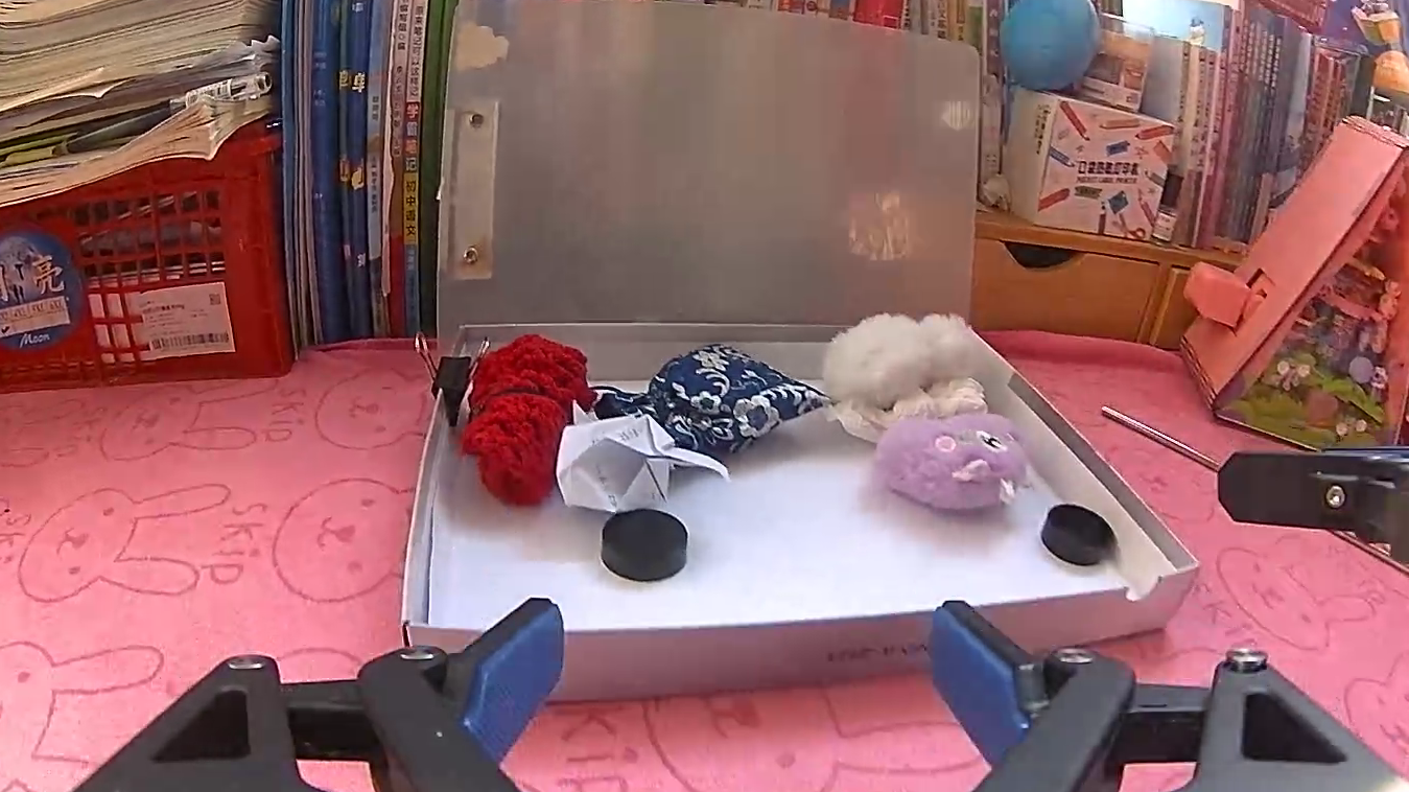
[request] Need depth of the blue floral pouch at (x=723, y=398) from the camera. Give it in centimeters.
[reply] About 35.6 centimeters.
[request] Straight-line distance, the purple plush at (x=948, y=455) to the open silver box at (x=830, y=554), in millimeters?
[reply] About 68 millimeters.
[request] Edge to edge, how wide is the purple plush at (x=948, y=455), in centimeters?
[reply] About 4.3 centimeters.
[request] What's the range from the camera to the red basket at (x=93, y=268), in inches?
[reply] About 12.7 inches.
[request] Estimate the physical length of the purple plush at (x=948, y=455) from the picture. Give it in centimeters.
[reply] About 7.0 centimeters.
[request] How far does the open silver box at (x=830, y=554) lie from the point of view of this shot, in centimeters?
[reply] About 31.3 centimeters.
